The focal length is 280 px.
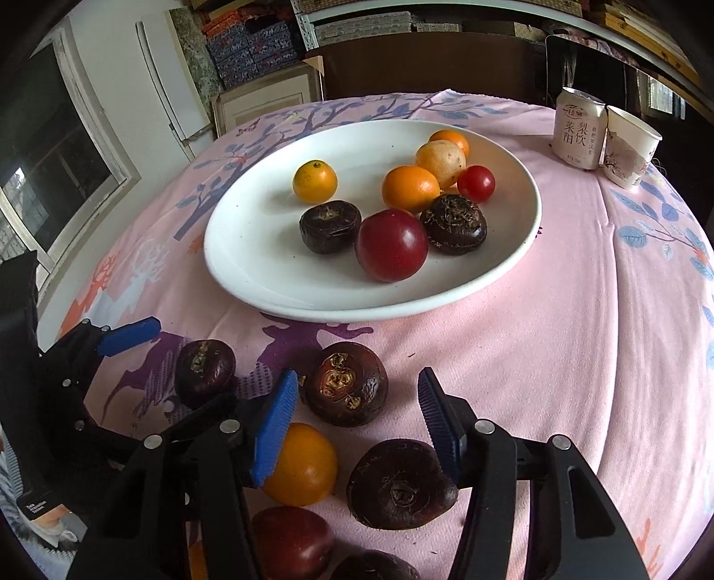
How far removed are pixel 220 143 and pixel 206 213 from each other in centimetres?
32.2

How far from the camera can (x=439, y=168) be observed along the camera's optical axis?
0.586 feet

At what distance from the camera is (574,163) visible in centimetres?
20.6

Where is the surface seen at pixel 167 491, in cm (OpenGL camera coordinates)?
(-5.1, -5.0, -4.7)

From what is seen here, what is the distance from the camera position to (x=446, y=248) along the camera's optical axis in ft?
0.515

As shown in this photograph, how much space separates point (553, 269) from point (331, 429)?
16.9 cm

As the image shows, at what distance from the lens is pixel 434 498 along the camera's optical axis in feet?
0.277

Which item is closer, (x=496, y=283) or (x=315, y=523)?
(x=315, y=523)

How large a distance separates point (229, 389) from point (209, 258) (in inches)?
3.38

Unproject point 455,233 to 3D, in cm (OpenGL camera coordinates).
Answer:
(5.6, 4.1, -14.9)

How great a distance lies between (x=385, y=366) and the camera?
0.467 ft

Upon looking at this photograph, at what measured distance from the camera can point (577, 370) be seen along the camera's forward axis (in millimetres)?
112

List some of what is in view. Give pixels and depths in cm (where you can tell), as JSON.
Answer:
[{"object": "drink can", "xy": [579, 130]}, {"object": "chestnut", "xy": [346, 383], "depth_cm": 12.0}, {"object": "small cherry tomato", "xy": [476, 183], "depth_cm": 17.2}, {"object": "paper cup", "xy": [629, 149]}, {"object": "orange", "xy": [303, 466], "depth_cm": 9.1}, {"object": "white plate", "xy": [250, 277], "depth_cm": 16.9}]

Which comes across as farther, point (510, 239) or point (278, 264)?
point (278, 264)

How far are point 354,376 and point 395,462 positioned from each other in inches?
1.69

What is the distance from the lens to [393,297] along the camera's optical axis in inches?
5.90

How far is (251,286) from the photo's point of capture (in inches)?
6.07

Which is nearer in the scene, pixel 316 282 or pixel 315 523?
pixel 315 523
